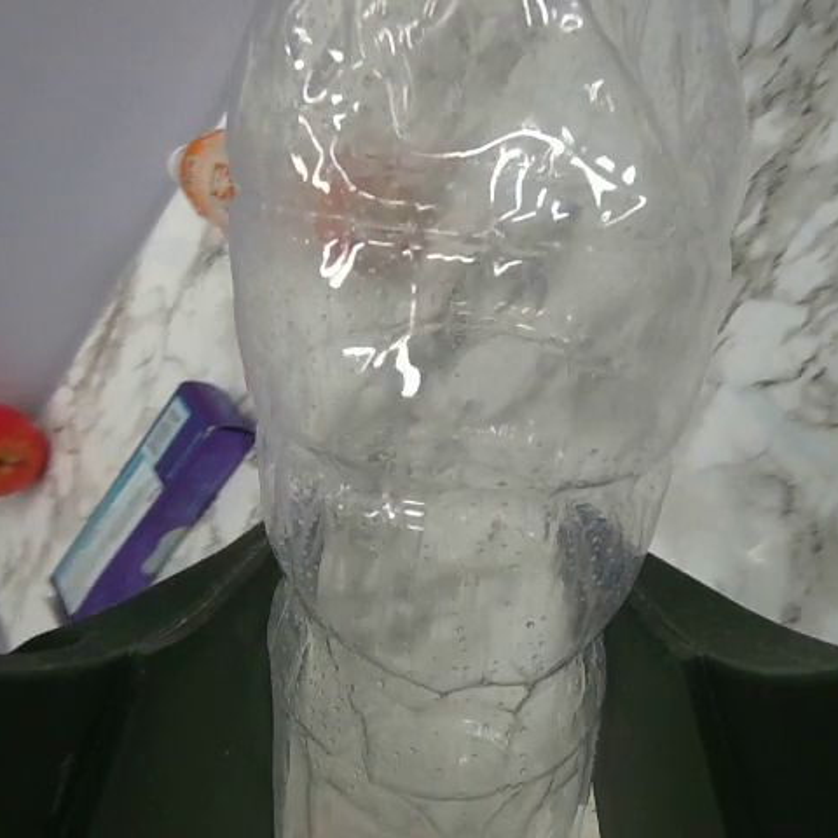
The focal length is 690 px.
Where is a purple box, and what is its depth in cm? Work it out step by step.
Position in the image: (196, 444)
Opposite edges: (114, 481), (185, 531)
Size in pixels = √((185 − 114)² + (531 − 481)²) = 87 px
True size ≈ 5.8 cm
Depth = focal length × true size / size in pixels = 690 × 5.8 / 87 = 46.0 cm
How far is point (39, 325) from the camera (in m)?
0.562
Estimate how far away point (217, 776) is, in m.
0.087
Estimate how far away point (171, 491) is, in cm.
44.0
